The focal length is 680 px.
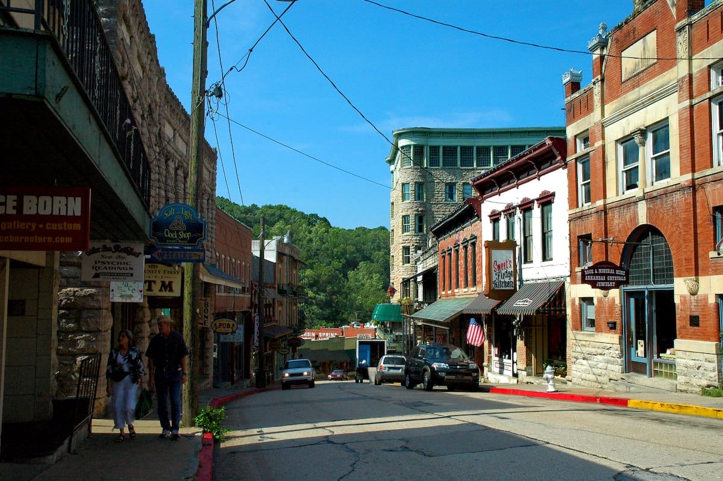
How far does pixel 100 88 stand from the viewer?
788 centimetres

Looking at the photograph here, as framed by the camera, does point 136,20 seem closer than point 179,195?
Yes

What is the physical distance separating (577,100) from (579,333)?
8.02 meters

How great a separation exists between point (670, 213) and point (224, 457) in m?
13.6

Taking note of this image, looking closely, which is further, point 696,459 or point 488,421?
point 488,421

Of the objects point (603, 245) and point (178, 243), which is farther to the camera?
point (603, 245)

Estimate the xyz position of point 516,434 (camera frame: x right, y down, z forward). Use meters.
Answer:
(2.46, 3.08, 10.87)

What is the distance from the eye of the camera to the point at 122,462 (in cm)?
869

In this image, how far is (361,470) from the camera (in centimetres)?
864

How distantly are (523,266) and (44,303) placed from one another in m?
20.5

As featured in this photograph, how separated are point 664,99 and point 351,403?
11887 millimetres

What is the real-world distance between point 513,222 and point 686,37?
12.2 meters

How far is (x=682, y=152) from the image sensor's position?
701 inches

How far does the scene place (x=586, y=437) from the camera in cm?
1043

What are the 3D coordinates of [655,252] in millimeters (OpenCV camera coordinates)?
(8350, 351, 19406)

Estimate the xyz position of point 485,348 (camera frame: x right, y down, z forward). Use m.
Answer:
(5.88, 5.11, 32.44)

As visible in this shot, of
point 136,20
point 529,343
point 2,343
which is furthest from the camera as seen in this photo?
point 529,343

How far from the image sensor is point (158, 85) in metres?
21.0

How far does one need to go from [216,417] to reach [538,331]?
17096 mm

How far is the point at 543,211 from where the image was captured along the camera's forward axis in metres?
26.4

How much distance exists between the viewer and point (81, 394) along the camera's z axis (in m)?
12.3

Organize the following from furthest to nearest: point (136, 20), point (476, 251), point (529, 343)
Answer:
point (476, 251) → point (529, 343) → point (136, 20)

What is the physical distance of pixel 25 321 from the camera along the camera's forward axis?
35.8ft
